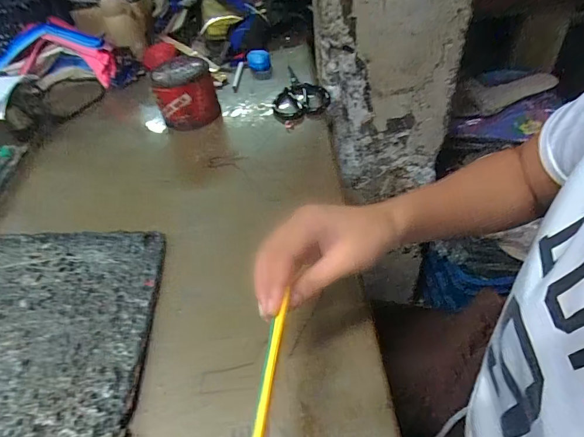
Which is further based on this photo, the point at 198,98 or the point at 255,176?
the point at 198,98

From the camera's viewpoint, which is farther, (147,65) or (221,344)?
(147,65)

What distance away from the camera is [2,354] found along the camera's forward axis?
1.194ft

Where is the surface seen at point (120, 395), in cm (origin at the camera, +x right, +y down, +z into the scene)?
(-15.4, 15.9, 33.9)

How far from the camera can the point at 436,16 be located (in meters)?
0.531

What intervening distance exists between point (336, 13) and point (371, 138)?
0.726ft

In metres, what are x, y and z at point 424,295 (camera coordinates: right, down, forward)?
(0.191, 0.111, 0.543)

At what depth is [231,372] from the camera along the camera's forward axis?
14.08 inches

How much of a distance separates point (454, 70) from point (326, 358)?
488 millimetres

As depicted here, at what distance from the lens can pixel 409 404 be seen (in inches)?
18.73

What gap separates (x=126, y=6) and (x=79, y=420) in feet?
2.855

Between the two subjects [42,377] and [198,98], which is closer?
[42,377]

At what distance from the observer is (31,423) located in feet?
1.053

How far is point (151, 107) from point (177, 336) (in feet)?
1.782

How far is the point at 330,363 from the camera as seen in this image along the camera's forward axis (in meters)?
0.352

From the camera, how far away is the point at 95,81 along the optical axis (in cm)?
80.2

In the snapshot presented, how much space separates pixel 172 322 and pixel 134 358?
5.0cm

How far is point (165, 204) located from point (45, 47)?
0.578m

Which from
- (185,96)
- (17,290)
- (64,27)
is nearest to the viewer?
(17,290)

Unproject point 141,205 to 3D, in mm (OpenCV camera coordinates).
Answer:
(-227, -20, 567)

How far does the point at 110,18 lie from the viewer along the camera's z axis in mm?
881

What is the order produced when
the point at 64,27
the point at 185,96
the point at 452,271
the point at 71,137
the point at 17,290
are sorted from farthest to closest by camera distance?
the point at 64,27 → the point at 71,137 → the point at 185,96 → the point at 452,271 → the point at 17,290

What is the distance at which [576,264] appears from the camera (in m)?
0.239
